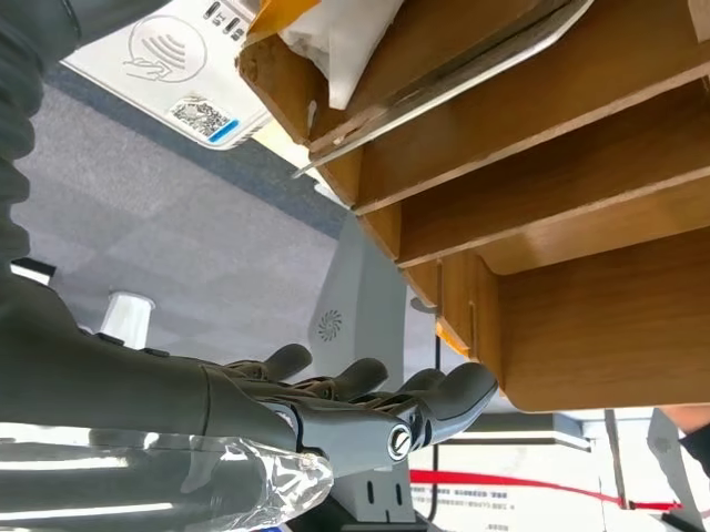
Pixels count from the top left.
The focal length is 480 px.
Let me check the distance from the point at (x=340, y=125) to the point at (x=104, y=62). Measure in centimeters. Just the number. 12.3
Distance from camera: which is greater, the point at (x=397, y=364) or the point at (x=456, y=320)? point at (x=397, y=364)
Tell me the distance between the camera and the point at (x=462, y=160). Measure in centimeters. Just the number. 14.1
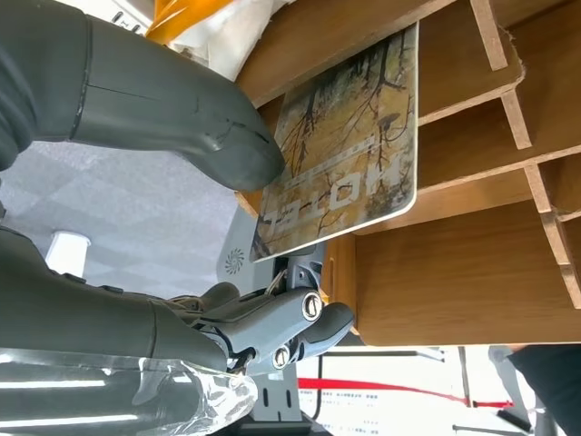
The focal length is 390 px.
Let me check the distance from the point at (x=241, y=267) to the point at (x=462, y=336). Measure in centimeters. Just the number. 116.0
Distance from camera: which is greater, the point at (x=241, y=267) or the point at (x=480, y=341)? point at (x=241, y=267)
Tell me the distance between the camera and the point at (x=436, y=183). Measure in centimeters. Just the number. 14.0
